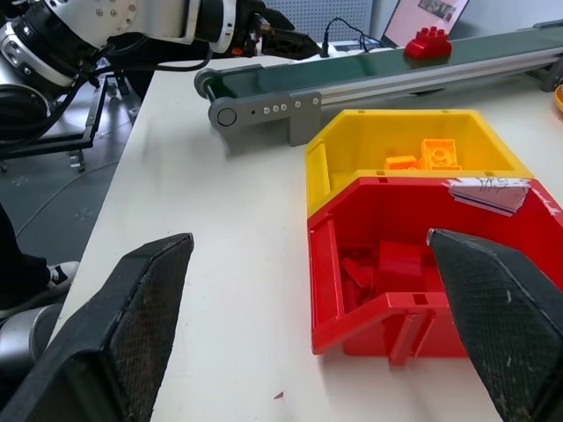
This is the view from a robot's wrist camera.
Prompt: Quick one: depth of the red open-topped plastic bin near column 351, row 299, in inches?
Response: 10.1

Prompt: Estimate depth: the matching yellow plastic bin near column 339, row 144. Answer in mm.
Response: 369

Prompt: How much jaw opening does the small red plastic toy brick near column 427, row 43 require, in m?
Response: 0.062

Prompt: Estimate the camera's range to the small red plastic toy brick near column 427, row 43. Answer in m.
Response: 0.506

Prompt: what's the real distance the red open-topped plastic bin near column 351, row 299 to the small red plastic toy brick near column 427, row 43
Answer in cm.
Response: 43.4

